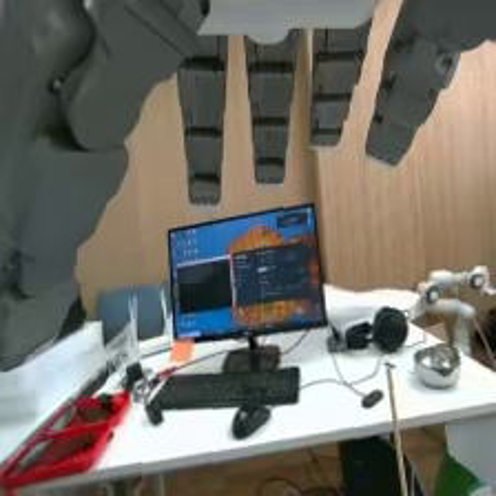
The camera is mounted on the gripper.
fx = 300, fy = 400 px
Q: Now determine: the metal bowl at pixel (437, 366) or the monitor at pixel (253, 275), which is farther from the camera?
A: the monitor
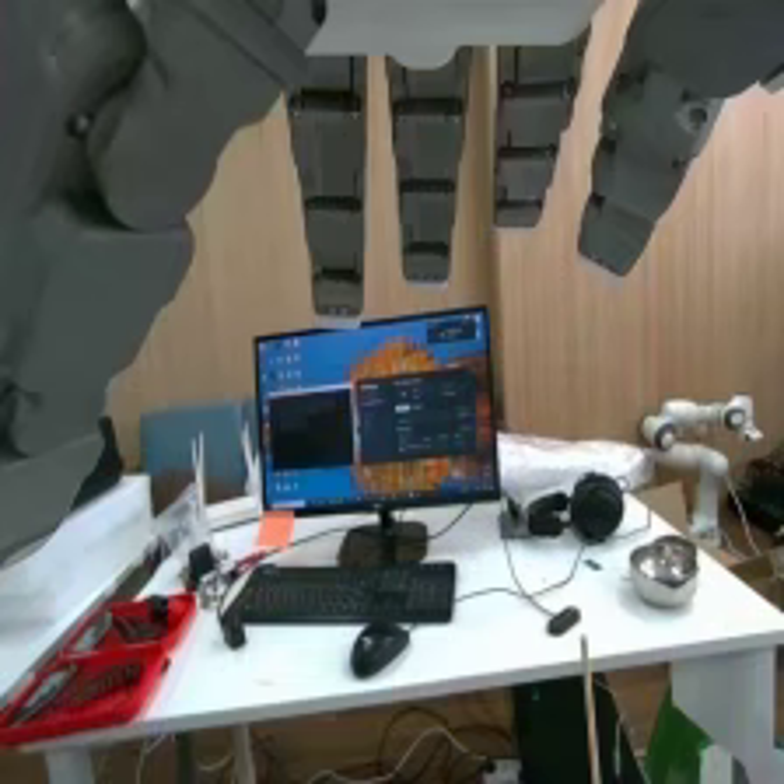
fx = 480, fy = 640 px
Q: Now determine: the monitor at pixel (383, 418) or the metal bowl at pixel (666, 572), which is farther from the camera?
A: the monitor
